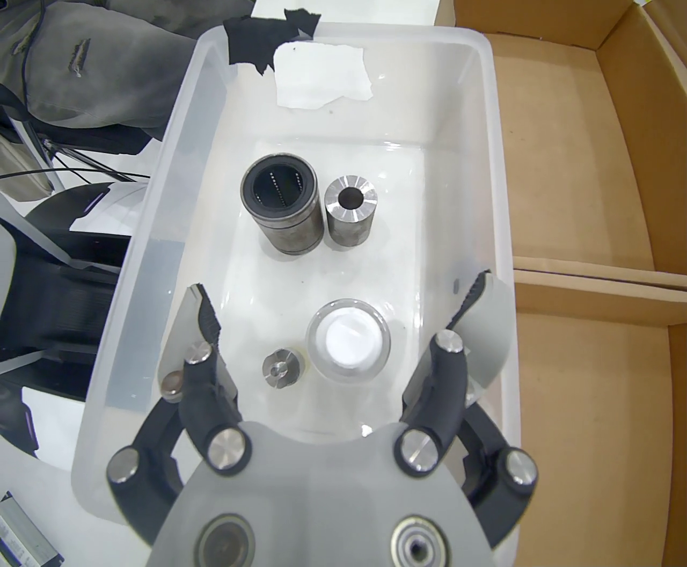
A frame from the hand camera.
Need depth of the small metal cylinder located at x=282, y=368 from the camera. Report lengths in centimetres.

Approximately 16.1 cm.

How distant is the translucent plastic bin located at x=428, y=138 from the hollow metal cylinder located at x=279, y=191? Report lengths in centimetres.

Approximately 15.1 cm.

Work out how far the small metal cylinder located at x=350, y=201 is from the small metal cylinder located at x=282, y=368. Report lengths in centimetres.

Approximately 12.6 cm.

